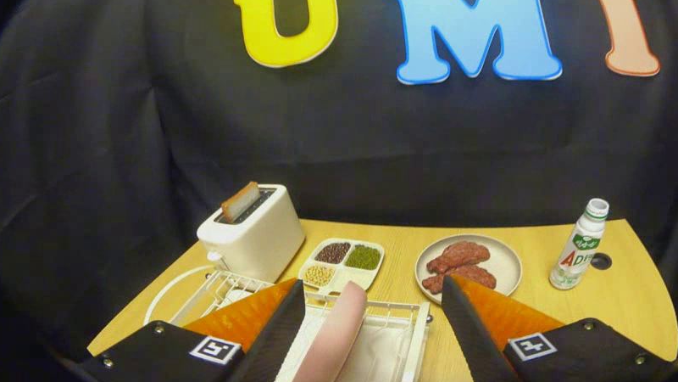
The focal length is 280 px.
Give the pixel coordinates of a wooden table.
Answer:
(614, 314)

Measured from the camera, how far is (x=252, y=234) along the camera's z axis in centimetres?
50.6

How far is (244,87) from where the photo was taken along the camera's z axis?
2.244 ft

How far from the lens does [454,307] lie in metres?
0.119

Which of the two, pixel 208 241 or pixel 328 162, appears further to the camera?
pixel 328 162

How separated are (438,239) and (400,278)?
4.84 inches

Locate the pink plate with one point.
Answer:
(328,344)

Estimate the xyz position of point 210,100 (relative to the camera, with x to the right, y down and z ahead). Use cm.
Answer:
(-40.3, -30.3, 74.6)

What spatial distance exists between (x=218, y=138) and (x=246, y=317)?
81.9 centimetres

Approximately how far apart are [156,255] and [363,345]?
0.949 meters

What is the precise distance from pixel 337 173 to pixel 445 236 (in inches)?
12.59

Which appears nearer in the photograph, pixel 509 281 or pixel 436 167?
pixel 509 281

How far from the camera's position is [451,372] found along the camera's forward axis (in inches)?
11.22

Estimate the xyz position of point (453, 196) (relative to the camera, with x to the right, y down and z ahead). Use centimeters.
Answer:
(27.3, 1.8, 62.5)

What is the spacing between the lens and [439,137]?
1.865ft

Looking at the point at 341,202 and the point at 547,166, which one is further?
the point at 341,202

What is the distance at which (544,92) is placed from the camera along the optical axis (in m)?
0.419

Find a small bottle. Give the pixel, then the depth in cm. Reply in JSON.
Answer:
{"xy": [579, 246], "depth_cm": 28.8}

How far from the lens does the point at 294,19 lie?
0.547 meters

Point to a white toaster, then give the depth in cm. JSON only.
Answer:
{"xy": [254, 238], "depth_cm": 51.1}

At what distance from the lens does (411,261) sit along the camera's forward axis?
536mm
